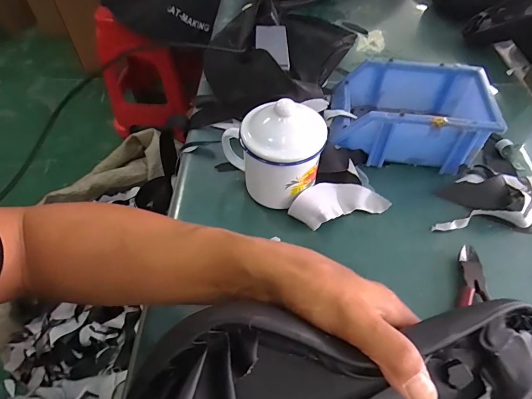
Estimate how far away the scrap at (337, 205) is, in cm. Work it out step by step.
Edges: (288, 214), (375, 192)
True size ~ 9.9 cm
Size in pixels = sqrt((375 - 288)**2 + (214 - 192)**2) = 90 px
Focal length ~ 350 px
Depth = focal length * true size / size in pixels = 350 * 9.9 / 90 = 38.5 cm
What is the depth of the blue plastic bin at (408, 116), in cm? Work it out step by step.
Edges: (332, 109), (505, 122)
True size ~ 21.5 cm
Size in pixels = sqrt((505 - 332)**2 + (122 - 109)**2) = 173 px
Depth = focal length * true size / size in pixels = 350 * 21.5 / 173 = 43.5 cm
